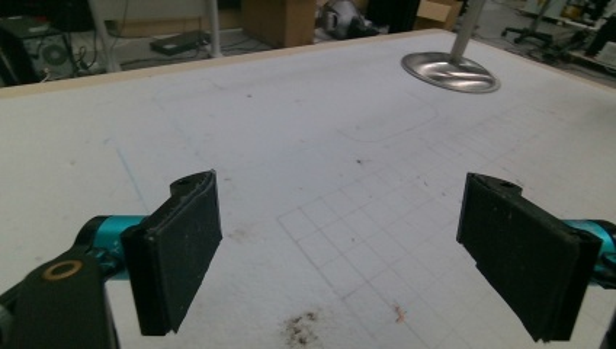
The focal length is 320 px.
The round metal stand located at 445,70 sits 47.4 cm from the camera.
